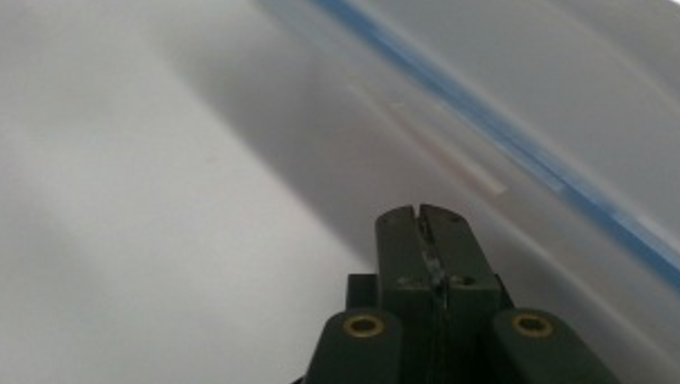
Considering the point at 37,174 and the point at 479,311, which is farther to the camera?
the point at 37,174

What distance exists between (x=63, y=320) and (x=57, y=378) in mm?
16

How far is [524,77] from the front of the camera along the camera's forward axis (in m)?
0.166

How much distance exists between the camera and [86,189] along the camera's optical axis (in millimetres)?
161

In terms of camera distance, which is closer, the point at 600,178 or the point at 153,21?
the point at 600,178

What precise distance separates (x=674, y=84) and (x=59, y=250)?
20.2cm

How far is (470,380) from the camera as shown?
7.6 cm

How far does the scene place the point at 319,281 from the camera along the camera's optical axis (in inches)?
5.47

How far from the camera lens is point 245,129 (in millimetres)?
167

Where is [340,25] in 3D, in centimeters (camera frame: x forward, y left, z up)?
(18.6, 0.0, 6.2)

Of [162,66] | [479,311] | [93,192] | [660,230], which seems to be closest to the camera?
[479,311]

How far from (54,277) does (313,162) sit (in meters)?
0.083

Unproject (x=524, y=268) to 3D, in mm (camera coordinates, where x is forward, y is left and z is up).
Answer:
(135, -53, -22)

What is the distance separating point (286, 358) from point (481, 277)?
7.0 centimetres

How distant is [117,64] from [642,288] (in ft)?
0.620

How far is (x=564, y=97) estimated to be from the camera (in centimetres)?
16.0

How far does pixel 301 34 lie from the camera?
0.608ft

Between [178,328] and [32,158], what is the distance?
8.1 centimetres

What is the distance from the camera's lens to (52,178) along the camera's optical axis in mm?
164

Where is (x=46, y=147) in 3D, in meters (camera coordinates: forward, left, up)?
(0.170, 0.097, 0.015)

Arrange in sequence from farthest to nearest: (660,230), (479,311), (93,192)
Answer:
(93,192)
(660,230)
(479,311)

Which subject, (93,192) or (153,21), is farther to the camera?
(153,21)

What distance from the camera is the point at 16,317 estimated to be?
5.60 inches
